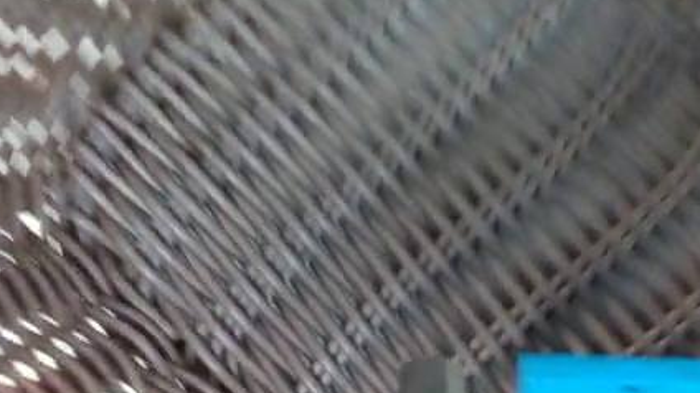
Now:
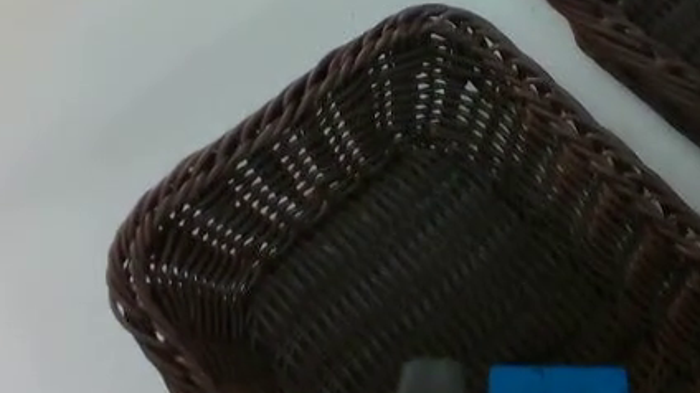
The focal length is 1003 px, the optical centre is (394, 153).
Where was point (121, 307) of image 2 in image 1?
out of view
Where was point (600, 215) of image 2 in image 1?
out of view
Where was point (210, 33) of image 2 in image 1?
out of view
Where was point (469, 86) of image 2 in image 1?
out of view
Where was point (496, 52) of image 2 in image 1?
out of view
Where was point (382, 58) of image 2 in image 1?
out of view
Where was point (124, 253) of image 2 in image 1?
out of view
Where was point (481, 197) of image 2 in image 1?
out of view
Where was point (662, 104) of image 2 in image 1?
out of view
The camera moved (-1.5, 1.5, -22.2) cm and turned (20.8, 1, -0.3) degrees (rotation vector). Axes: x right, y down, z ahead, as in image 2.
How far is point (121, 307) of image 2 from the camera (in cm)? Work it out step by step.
In image 1: out of view, so can't triangulate
Depth by eye ≈ 38.3 cm
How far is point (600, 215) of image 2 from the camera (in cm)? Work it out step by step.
In image 1: out of view, so can't triangulate
Depth by eye ≈ 41.5 cm
